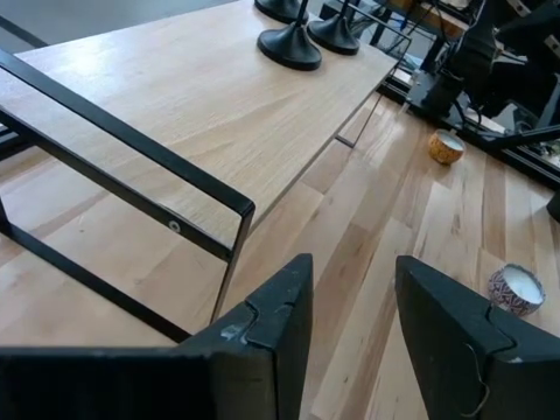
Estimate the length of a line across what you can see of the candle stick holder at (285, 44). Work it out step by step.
Actual size ≈ 5.2 cm
Edge pixels: (259, 47), (306, 35)
Size in the image = √((306 − 259)² + (47 − 35)²) = 49 px
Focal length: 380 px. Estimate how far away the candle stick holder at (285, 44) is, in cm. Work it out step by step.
Distance = focal length × actual size / size in the image = 380 × 5.2 / 49 = 40.3 cm
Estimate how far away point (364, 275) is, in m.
0.427
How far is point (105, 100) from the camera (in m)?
0.245
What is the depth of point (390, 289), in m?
0.427
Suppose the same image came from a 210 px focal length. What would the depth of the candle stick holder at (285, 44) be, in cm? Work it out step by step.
Distance = focal length × actual size / size in the image = 210 × 5.2 / 49 = 22.3 cm
